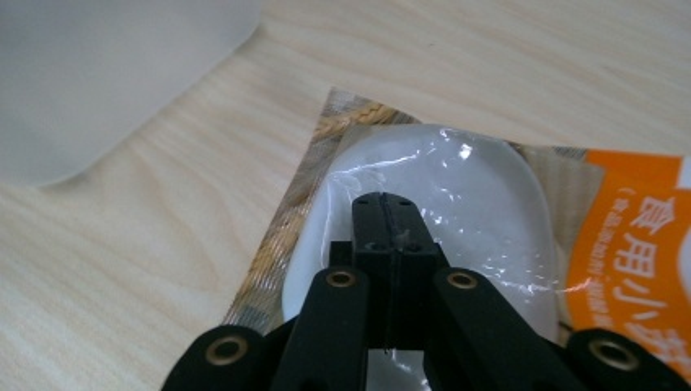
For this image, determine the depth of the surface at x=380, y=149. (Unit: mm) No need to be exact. 127 mm.
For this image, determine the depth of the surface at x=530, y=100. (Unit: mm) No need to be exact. 170 mm.
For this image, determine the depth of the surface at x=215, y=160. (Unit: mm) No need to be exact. 149 mm.
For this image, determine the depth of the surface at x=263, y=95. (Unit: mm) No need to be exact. 164 mm.
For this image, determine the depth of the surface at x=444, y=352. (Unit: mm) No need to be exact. 64 mm.
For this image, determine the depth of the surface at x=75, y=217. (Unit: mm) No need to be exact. 136 mm.
